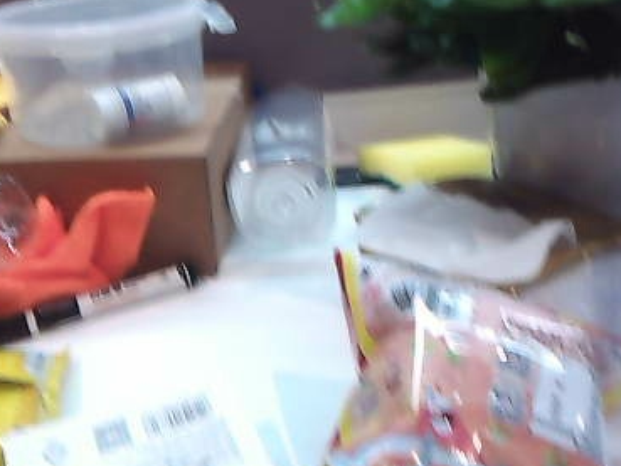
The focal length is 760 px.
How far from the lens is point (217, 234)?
52.5cm

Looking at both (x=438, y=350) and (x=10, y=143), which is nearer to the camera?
(x=438, y=350)

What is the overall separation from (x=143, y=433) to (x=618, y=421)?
0.725 feet

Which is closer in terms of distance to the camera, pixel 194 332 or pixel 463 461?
pixel 463 461

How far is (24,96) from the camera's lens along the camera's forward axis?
1.690 feet

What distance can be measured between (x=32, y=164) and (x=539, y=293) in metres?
0.327

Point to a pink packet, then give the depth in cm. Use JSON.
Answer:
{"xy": [472, 448], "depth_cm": 26.0}

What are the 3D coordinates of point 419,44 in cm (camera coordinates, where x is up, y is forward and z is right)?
(9.9, 40.1, 5.7)

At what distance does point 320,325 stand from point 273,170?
4.63 inches

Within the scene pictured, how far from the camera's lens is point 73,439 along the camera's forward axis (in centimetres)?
33.6

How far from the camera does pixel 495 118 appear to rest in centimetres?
48.8

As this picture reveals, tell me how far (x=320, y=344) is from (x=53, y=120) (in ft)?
0.791

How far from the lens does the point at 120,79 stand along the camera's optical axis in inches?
19.74

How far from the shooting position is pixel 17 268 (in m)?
0.478

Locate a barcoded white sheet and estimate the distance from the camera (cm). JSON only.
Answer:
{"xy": [153, 448], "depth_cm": 33.5}

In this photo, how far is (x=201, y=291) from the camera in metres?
0.514

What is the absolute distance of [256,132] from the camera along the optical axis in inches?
22.61

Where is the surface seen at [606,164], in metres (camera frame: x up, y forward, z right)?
(0.038, 0.431, 0.161)

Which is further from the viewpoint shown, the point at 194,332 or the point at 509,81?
the point at 194,332
